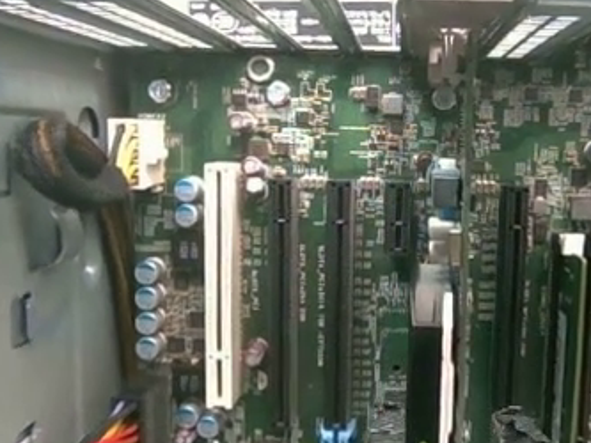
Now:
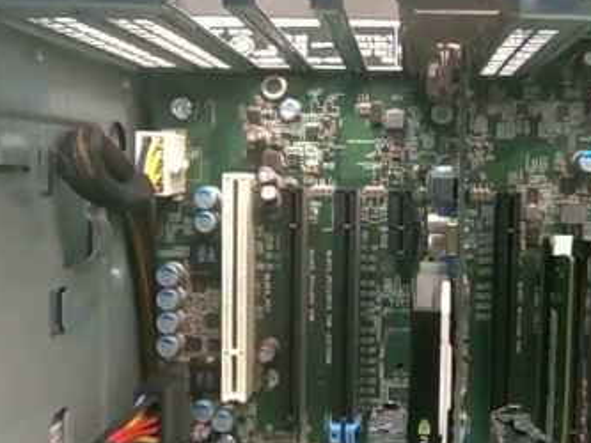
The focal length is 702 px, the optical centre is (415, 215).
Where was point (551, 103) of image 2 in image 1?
[562, 88]
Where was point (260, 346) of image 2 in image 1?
[247, 347]
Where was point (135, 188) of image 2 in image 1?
[106, 185]
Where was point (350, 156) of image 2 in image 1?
[343, 144]
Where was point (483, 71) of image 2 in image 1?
[490, 54]
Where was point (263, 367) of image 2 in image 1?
[251, 370]
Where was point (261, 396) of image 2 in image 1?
[249, 399]
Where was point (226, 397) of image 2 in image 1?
[211, 403]
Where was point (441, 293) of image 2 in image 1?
[442, 306]
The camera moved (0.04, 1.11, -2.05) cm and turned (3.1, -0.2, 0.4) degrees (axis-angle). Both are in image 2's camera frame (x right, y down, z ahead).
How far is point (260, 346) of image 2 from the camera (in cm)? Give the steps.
Same point in image 1: (247, 347)
Lens distortion: small
Without the rotation = (247, 347) rotated by (-3.1, 0.2, -0.4) degrees = (249, 388)
Shift in y = 388 − 346 = 42 px
Pixels from centre = 388 − 215 = 173 px
Depth = (focal length × move down − pixels from centre × move ahead) / shift = (702 × 1.11 − 173 × (-2.05)) / 42 = (779.22 − (-354.65)) / 42 = 1133.87 / 42 = 27.0 cm
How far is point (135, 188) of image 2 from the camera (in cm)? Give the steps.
Same point in image 1: (106, 185)
Lens distortion: small
Without the rotation = (106, 185) rotated by (-3.1, 0.2, -0.4) degrees = (109, 225)
Shift in y = 225 − 188 = 37 px
Pixels from centre = 225 − 215 = 10 px
Depth = (focal length × move down − pixels from centre × move ahead) / shift = (702 × 1.11 − 10 × (-2.05)) / 37 = (779.22 − (-20.5)) / 37 = 799.72 / 37 = 21.6 cm
